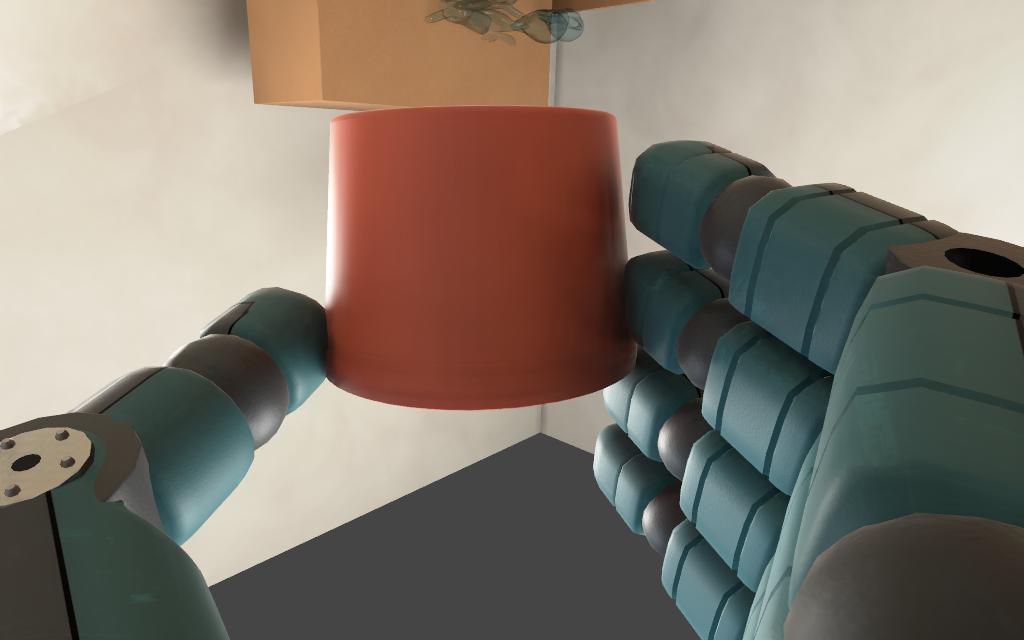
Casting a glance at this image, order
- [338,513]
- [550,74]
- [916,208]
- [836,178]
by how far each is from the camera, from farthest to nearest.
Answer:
[550,74] → [338,513] → [836,178] → [916,208]

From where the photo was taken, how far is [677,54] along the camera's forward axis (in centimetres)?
241.7

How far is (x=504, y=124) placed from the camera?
0.440 feet

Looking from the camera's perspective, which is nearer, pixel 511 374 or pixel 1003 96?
pixel 511 374

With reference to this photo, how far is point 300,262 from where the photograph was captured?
6.854 ft

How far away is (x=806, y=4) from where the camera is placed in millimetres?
2089

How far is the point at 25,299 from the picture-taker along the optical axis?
5.136ft

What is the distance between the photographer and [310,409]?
222.9 centimetres

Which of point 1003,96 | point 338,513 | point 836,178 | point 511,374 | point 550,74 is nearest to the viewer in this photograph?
point 511,374

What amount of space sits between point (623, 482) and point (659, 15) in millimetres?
2617

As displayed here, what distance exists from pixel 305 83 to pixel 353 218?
150.0 cm

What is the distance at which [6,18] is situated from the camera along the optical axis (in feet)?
4.712

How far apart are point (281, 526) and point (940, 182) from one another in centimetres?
241.3

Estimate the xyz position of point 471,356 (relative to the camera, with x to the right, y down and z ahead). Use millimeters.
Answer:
(-9, 8, 140)

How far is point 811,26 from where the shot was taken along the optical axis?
209.1 cm

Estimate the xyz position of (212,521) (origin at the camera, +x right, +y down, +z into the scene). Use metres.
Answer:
(-0.959, 0.645, 2.043)

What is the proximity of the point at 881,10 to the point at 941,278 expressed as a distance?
7.720 ft

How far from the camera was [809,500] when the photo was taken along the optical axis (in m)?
0.070

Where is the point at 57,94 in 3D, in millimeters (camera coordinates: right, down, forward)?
(-1091, -541, 1531)

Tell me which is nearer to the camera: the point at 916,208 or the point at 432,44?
the point at 432,44

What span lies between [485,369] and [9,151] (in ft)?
5.990

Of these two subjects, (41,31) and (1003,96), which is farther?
(1003,96)

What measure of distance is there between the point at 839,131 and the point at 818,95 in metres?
0.141
